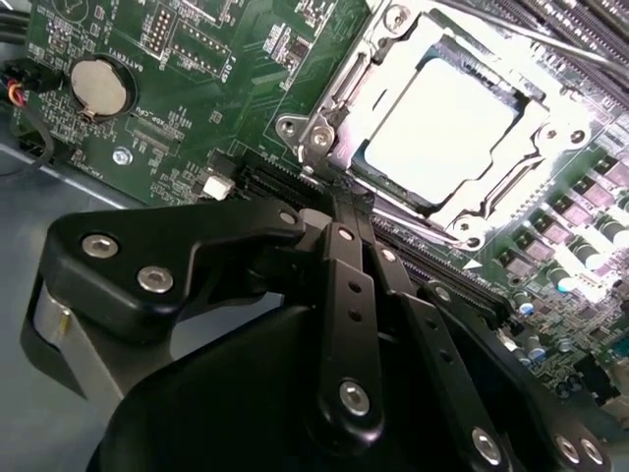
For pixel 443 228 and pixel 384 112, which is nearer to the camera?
pixel 384 112

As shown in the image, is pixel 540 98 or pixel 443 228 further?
pixel 443 228

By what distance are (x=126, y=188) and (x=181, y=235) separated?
0.098 metres

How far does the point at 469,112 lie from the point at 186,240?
0.106 m

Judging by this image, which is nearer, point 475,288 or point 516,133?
point 516,133

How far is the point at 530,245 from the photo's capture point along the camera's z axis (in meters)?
0.163

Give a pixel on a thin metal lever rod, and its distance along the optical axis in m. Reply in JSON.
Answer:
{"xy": [552, 43], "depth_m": 0.129}

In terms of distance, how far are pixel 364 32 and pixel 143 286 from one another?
107mm

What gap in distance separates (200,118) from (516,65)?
0.115 metres

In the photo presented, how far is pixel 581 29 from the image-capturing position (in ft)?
0.414

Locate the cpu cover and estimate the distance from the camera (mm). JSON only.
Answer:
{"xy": [511, 192], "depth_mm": 154}

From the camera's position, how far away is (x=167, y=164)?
160 millimetres

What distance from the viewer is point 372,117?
0.456ft

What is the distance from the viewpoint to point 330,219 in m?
0.135

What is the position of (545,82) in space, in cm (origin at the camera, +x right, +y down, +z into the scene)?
(8.1, -5.3, 13.5)

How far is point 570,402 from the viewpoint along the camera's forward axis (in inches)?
8.38

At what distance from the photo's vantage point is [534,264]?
0.565 ft

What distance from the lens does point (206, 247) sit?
8.8 centimetres

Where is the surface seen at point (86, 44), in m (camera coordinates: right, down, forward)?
(-0.081, -0.068, 0.138)
